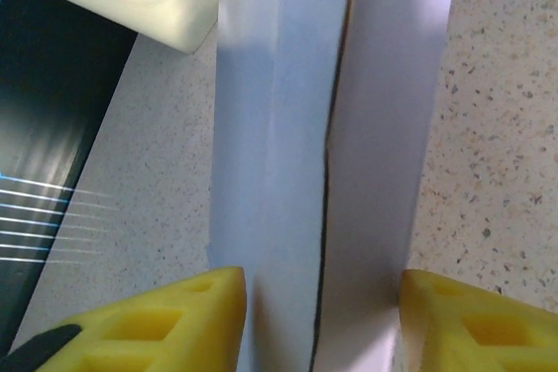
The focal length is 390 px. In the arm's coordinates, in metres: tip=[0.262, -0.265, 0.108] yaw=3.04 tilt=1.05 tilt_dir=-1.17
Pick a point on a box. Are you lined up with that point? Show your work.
Box: at (337, 109)
Where the gripper would land, going straight down: (322, 290)
Gap right in the image ≈ 0.029 m
Gap up in the image ≈ 0.027 m
Image right, in the arm's axes = (cos(yaw), sin(yaw)) = (cos(3.04), sin(3.04)) = (-0.995, 0.101)
Image up, in the arm's axes = (-sin(yaw), cos(yaw)) = (-0.101, -0.995)
Move = gap right × image right + gap up × image up = 0.029 × (-0.995, 0.101) + 0.027 × (-0.101, -0.995) = (-0.032, -0.024) m
Target = tip + move = (0.262, -0.265) + (-0.032, -0.024) = (0.230, -0.289) m
Distance to move = √((-0.032)² + (-0.024)²) = 0.040 m
Lined up (within 0.02 m)? 0.040 ≥ 0.02, so no
